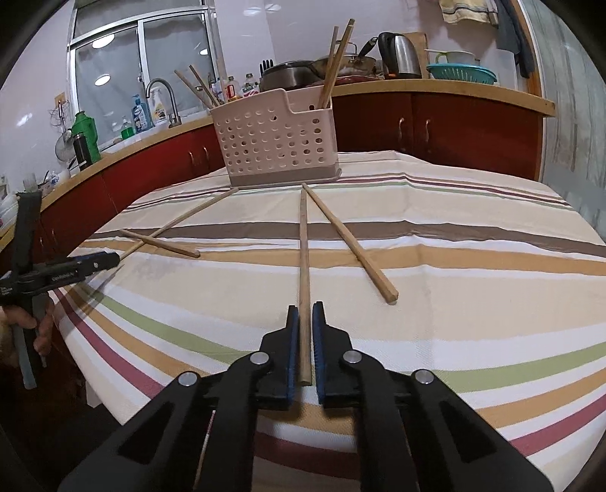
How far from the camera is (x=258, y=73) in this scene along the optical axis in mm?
1141

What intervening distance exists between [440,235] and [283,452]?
7.31 inches

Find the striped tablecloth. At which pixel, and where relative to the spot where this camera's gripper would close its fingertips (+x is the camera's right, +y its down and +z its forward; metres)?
(455, 340), offset (0.078, 0.009, -0.032)

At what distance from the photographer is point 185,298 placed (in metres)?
0.163

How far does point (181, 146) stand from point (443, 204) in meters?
0.917

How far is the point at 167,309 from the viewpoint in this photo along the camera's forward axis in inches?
6.07

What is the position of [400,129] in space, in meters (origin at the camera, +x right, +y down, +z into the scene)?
(0.277, -0.363, 0.556)

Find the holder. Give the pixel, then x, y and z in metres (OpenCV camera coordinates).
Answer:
(276,144), at (-0.039, -0.157, 0.302)

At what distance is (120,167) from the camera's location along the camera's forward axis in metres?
0.612

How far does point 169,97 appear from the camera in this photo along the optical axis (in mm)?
1035

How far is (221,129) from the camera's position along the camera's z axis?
0.310 metres

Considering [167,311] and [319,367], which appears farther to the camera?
[167,311]

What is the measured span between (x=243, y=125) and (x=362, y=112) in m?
0.507

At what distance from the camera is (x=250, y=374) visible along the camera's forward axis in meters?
0.071

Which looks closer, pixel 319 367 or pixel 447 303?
pixel 319 367

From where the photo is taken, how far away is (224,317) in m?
0.141

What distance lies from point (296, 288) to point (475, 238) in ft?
0.508

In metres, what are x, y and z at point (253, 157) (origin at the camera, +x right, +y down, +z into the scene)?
(-0.076, -0.147, 0.323)

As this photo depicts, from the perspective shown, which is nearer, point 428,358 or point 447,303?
point 428,358
